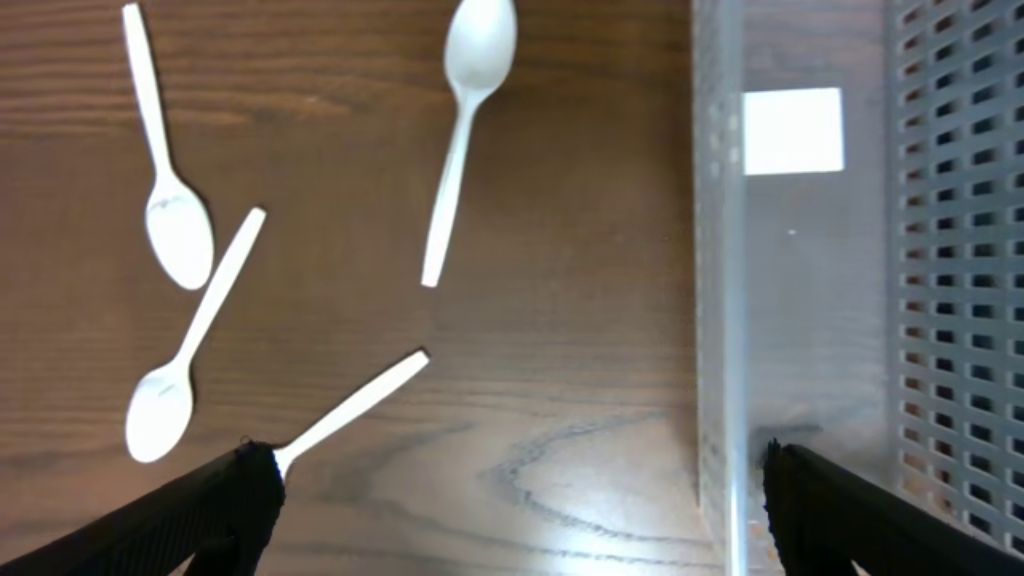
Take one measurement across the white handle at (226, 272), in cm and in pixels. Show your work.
Physical size ~ 10.3 cm
Endpoints: (183, 361), (259, 208)
Size in pixels = sqrt((259 - 183)**2 + (361 - 208)**2) = 171 px
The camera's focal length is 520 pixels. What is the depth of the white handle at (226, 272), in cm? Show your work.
Depth = focal length * physical size / size in pixels = 520 * 10.3 / 171 = 31.3 cm
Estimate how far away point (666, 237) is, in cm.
29.0
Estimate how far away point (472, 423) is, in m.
0.298
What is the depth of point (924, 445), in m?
0.257
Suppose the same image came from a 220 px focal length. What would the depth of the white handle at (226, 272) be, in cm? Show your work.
Depth = focal length * physical size / size in pixels = 220 * 10.3 / 171 = 13.3 cm
